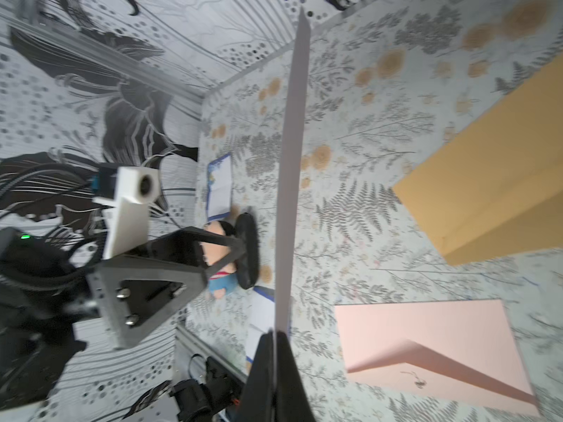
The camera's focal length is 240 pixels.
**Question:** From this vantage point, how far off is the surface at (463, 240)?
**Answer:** The surface at (463, 240) is at a depth of 30.5cm.

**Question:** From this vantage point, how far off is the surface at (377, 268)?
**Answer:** The surface at (377, 268) is at a depth of 37.5cm.

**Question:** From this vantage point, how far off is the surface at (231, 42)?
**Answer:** The surface at (231, 42) is at a depth of 57.0cm.

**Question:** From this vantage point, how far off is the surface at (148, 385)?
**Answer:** The surface at (148, 385) is at a depth of 74.5cm.

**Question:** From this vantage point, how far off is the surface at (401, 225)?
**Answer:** The surface at (401, 225) is at a depth of 35.6cm.

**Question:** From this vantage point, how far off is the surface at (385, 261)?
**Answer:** The surface at (385, 261) is at a depth of 36.8cm.

